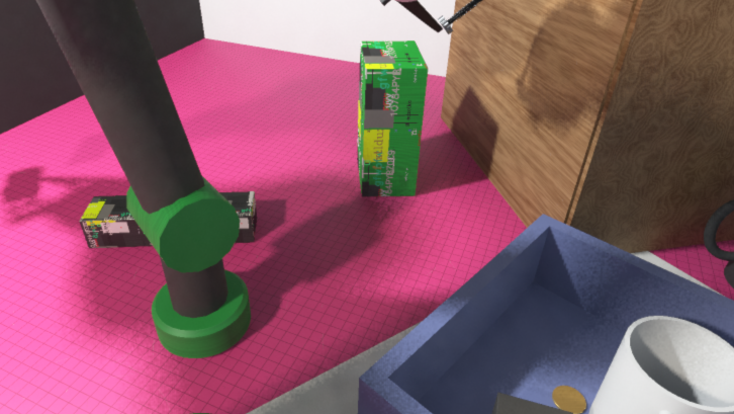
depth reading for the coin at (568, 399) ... 42.2 cm
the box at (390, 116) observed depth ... 58.6 cm
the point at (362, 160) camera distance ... 62.4 cm
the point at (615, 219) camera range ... 54.1 cm
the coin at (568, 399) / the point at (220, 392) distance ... 28.0 cm
